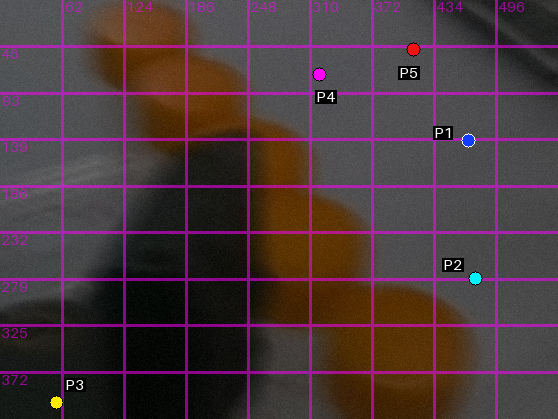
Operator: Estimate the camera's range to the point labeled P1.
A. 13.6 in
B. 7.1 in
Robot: A
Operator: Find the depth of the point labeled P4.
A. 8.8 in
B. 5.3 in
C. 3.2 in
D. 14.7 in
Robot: D
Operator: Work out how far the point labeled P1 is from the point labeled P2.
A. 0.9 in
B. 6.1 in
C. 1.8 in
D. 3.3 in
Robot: D
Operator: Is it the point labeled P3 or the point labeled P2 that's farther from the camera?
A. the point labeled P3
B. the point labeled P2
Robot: B
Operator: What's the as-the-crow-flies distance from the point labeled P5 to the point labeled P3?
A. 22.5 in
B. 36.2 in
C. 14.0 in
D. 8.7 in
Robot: C
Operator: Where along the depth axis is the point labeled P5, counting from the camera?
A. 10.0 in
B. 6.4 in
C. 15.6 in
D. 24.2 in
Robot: C
